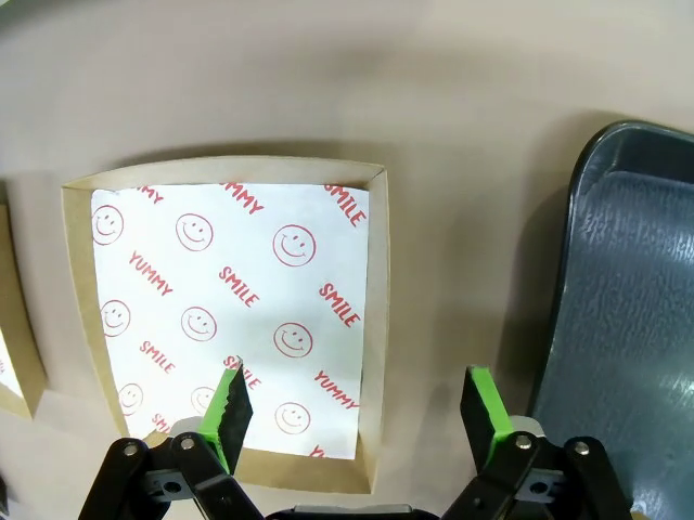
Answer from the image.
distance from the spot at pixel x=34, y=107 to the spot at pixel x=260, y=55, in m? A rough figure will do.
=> About 0.13 meters.
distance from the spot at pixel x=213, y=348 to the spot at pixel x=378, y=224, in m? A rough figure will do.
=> About 0.10 meters.
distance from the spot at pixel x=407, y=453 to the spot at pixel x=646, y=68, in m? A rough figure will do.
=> About 0.22 meters.
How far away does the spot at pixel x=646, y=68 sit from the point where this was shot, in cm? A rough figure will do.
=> I'd say 12 centimeters.
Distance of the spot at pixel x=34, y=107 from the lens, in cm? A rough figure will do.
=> About 15 centimeters.
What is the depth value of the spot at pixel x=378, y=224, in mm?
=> Roughly 148 millimeters.
